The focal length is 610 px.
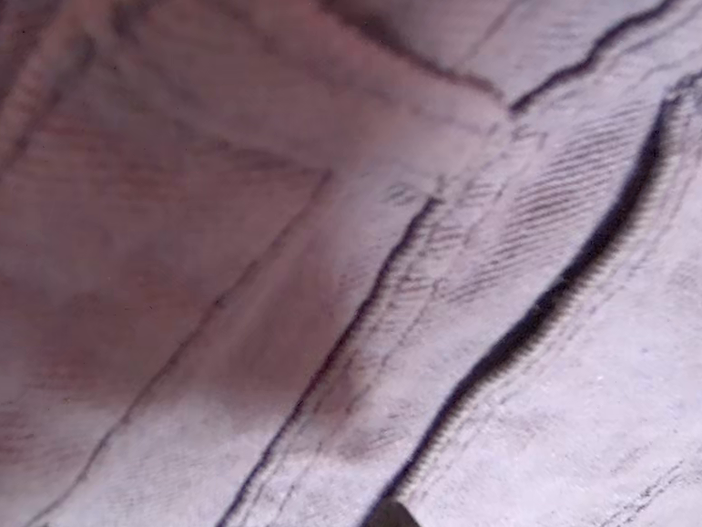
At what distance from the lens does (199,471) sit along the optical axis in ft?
0.33

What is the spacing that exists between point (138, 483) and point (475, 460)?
0.07 meters

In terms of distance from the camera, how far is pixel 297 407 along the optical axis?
0.347ft

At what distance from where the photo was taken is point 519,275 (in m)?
0.11

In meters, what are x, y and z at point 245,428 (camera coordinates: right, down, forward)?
(-0.018, 0.025, 0.102)

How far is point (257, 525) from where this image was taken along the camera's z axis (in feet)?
0.38

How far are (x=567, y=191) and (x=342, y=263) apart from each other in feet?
0.13

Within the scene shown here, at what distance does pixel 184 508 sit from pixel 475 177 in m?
0.07

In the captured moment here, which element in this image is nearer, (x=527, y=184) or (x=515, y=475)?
(x=527, y=184)

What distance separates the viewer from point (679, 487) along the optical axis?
0.19 meters

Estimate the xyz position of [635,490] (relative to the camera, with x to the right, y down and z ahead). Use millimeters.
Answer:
(64, 49, 174)

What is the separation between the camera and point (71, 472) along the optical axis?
0.09 meters

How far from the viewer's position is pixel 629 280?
123 mm

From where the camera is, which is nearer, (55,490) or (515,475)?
(55,490)

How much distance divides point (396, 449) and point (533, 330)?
1.28 inches

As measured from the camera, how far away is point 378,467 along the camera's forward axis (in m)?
0.13

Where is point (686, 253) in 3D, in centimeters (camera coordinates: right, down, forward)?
(5.7, -0.3, 12.7)

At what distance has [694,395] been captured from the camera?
6.22 inches

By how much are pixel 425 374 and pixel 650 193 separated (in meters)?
0.05
